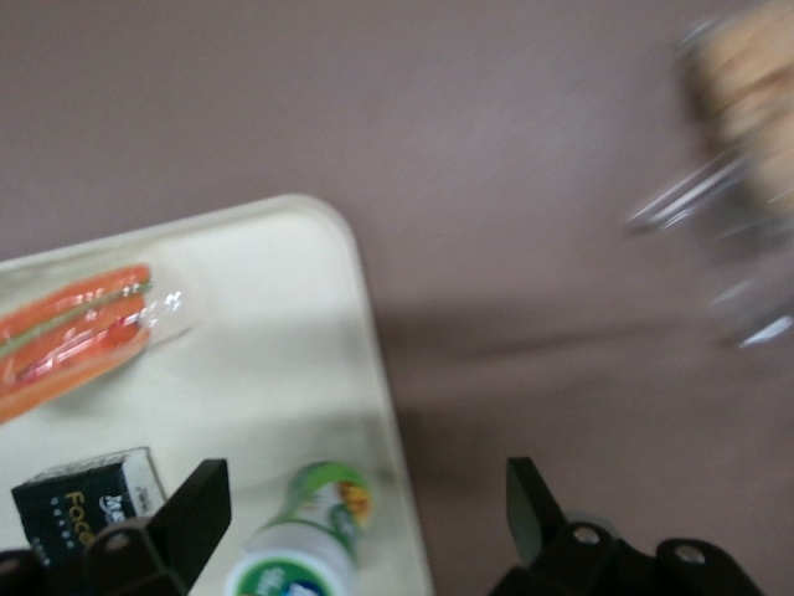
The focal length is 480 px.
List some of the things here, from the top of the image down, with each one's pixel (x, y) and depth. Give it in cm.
1. packaged orange carrot: [58, 342], 22.6 cm
2. white tray: [279, 370], 27.5 cm

